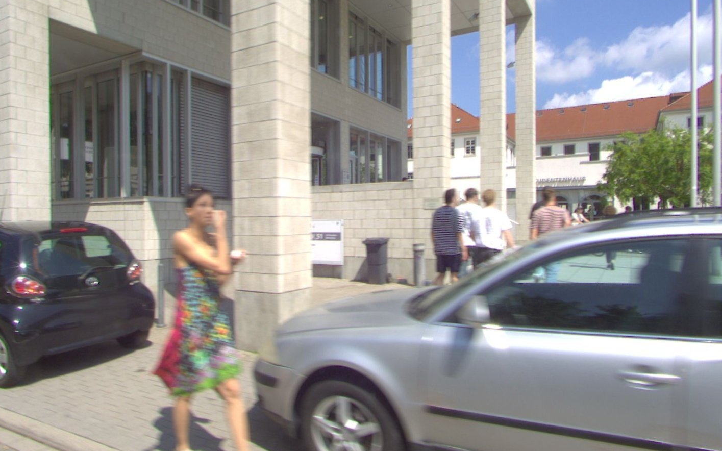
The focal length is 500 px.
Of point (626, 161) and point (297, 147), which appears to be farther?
point (626, 161)

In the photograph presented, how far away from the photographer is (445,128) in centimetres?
1032

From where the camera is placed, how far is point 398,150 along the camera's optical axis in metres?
22.3

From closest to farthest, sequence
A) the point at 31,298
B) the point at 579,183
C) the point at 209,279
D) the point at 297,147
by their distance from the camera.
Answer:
1. the point at 209,279
2. the point at 31,298
3. the point at 297,147
4. the point at 579,183

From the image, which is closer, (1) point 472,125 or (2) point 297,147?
(2) point 297,147

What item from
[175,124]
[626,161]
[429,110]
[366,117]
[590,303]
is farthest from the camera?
[626,161]

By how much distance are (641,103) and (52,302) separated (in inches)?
3009

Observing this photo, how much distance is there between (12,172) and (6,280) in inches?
180

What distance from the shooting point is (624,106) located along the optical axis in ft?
225

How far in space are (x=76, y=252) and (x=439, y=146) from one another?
6.93 metres

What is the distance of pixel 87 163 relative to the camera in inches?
447

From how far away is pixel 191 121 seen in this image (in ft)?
36.8

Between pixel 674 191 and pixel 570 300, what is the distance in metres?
23.8

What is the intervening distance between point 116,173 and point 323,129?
10275mm

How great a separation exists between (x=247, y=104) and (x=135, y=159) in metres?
8.35

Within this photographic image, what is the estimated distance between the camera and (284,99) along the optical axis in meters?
5.41

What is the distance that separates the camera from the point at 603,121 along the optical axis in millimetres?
67009

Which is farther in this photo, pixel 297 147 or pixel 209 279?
pixel 297 147

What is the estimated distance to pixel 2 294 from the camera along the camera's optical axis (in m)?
4.24

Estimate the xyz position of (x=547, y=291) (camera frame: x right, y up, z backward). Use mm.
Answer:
(1330, -455, -3720)

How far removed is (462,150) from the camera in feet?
196

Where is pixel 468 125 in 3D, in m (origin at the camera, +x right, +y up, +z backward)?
(12.56, 11.31, -60.00)

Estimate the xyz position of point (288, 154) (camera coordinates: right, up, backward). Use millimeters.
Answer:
(-802, 741, -5421)
